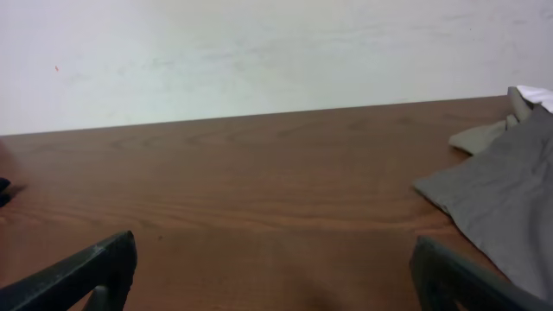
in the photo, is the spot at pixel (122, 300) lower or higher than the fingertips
In the photo, the spot at pixel (122, 300) appears lower than the fingertips.
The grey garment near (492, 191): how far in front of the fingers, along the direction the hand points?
Approximately 19.7 cm.
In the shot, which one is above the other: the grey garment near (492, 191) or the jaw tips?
In the shot, the grey garment near (492, 191) is above the jaw tips.
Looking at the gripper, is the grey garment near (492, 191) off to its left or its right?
My answer: right.
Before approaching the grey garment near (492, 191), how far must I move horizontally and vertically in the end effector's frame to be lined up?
It's 24.5 cm to the right and 9.7 cm down.
